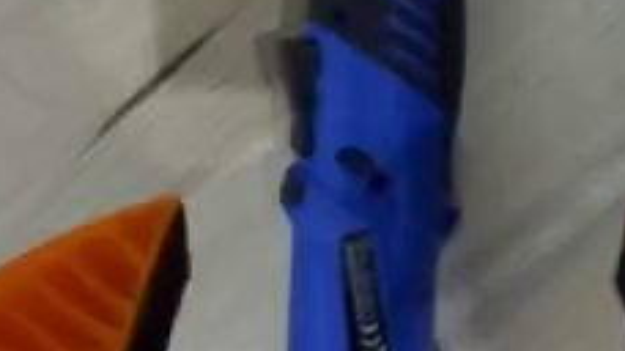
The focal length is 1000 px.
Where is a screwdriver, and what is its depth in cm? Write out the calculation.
Pixel: (374, 53)
Edges: (282, 188), (455, 196)
Size in the image = √((455 − 282)² + (196 − 188)²) = 173 px
Physical size ≈ 5.1 cm
Depth = focal length × physical size / size in the image = 1000 × 5.1 / 173 = 29.5 cm
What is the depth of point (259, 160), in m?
0.317
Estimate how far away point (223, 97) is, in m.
0.309
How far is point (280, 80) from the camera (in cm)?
30.8
